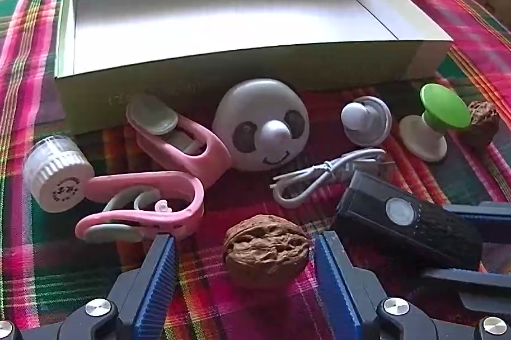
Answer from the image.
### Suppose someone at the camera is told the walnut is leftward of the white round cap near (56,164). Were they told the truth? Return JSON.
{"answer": "no"}

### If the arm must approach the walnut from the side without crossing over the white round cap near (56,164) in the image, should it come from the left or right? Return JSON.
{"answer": "right"}

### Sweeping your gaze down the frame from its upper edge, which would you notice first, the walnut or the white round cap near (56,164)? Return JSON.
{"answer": "the white round cap"}

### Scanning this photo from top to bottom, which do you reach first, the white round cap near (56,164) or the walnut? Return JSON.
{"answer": "the white round cap"}

